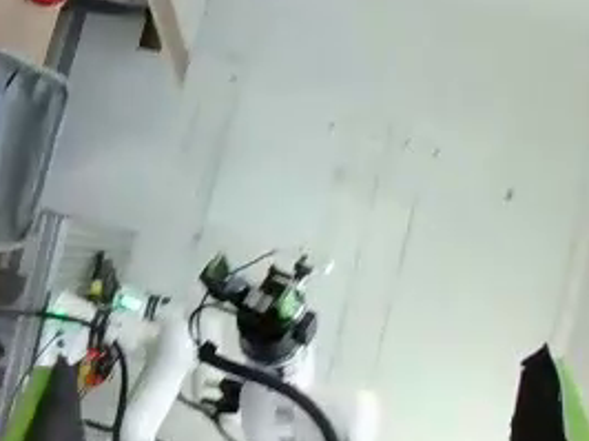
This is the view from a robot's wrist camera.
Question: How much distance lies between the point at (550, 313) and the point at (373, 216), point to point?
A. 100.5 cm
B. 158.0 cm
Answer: A

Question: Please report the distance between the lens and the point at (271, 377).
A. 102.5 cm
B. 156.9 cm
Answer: A

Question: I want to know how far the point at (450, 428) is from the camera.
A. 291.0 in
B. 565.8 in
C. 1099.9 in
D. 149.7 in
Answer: D

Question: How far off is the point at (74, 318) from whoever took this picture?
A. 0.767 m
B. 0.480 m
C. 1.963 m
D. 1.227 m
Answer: C

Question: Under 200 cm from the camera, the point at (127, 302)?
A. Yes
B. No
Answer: B

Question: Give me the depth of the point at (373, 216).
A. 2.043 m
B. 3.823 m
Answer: B

